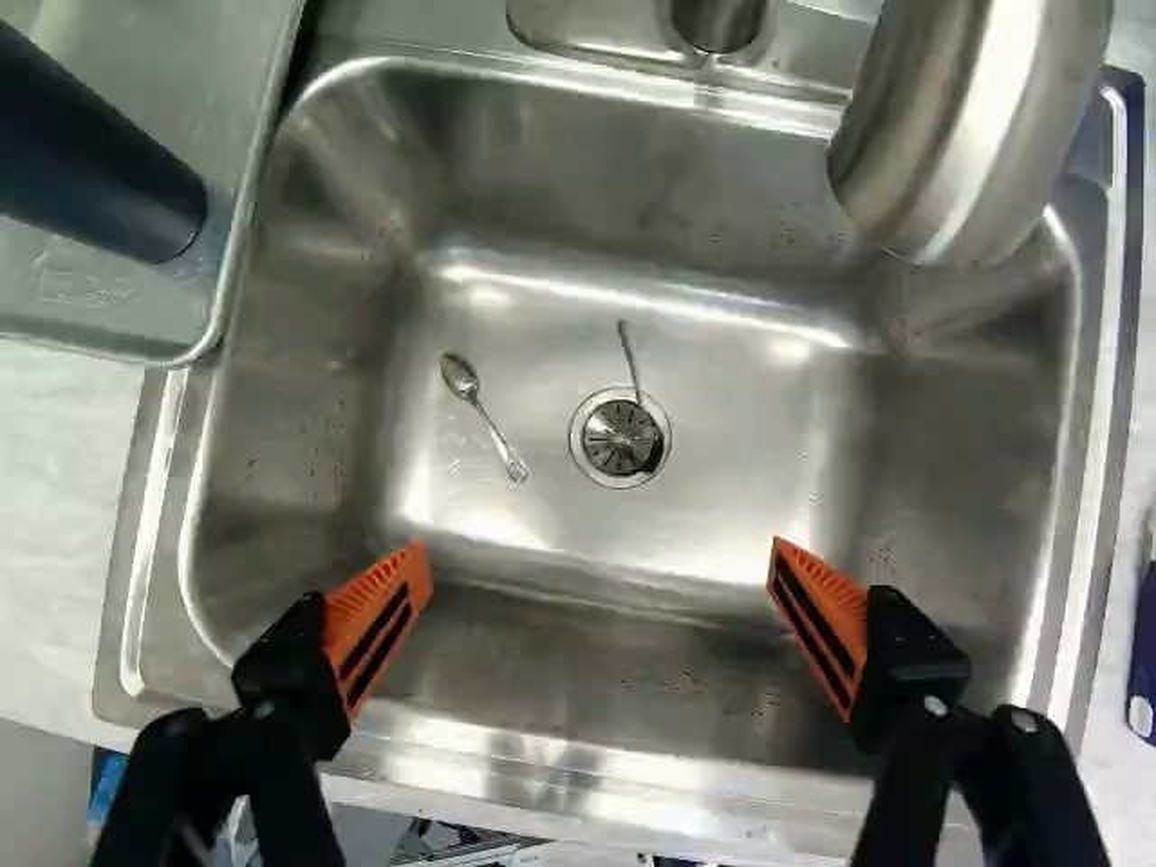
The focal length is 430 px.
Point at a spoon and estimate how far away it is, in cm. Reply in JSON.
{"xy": [484, 416], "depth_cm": 47.7}
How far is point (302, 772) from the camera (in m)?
0.091
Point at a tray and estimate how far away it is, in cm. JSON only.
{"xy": [127, 298], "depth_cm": 26.6}
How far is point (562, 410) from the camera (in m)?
0.482
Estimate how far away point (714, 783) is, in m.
0.265
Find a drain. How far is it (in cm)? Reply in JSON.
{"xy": [618, 439], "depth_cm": 48.3}
